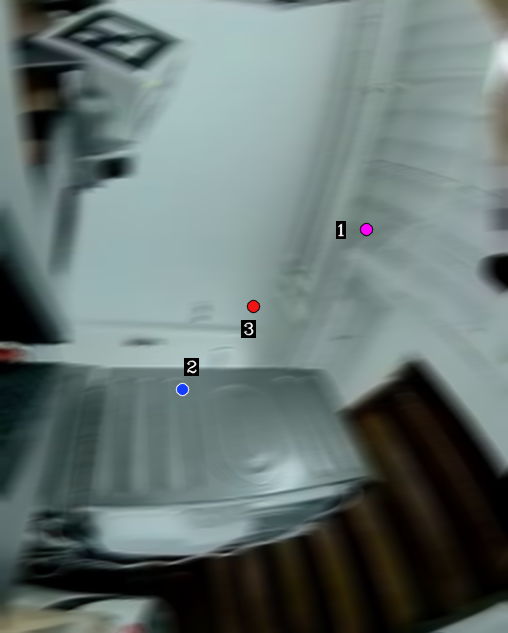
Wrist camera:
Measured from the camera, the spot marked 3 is 2.66 metres away.
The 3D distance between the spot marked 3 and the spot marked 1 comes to 1.17 metres.
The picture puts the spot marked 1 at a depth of 2.13 metres.
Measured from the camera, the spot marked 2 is 0.85 metres away.
